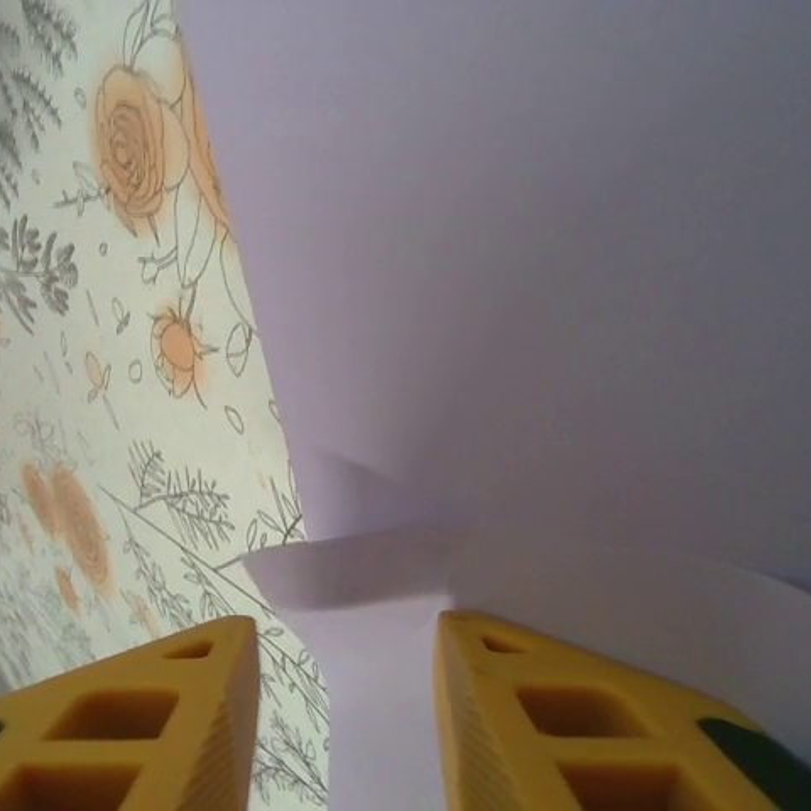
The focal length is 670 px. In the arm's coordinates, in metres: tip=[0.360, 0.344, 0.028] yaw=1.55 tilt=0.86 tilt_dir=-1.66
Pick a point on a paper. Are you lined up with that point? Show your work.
Paper: pixel (735, 634)
Going straight down, the gripper lands at: (389, 620)
Error right in the picture ≈ 0.042 m
Error up in the picture ≈ 0.023 m, after correcting for the viewing angle (in raw pixels, the point is below the landing spot)
Picture right, in the arm's axes = (cos(yaw), sin(yaw)) = (cos(1.55), sin(1.55)) = (0.021, 1.000)
Picture up, in the arm's axes = (-sin(yaw), cos(yaw)) = (-1.000, 0.021)
Move = error right · picture right + error up · picture up = 0.042 · (0.021, 1.000) + 0.023 · (-1.000, 0.021) = (-0.022, 0.042) m
New position = tip + move = (0.360, 0.344) + (-0.022, 0.042) = (0.338, 0.386) m
Distance to move = √((-0.022)² + 0.042²) = 0.047 m
Lined up (within 0.02 m)? 0.047 ≥ 0.02, so no
